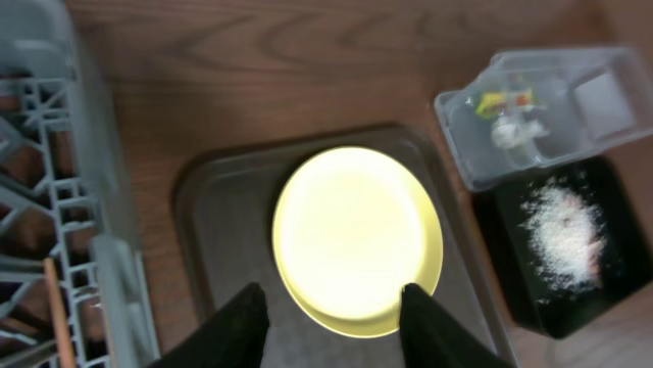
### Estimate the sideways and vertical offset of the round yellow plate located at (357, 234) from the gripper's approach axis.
Go 1.2 in right and 5.0 in down.

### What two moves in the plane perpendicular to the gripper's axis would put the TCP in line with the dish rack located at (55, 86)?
Shift 8.7 in left and 1.1 in up.

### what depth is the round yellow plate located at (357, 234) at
The depth is 13.6 in.

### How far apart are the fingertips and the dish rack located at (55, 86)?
11.8 in.

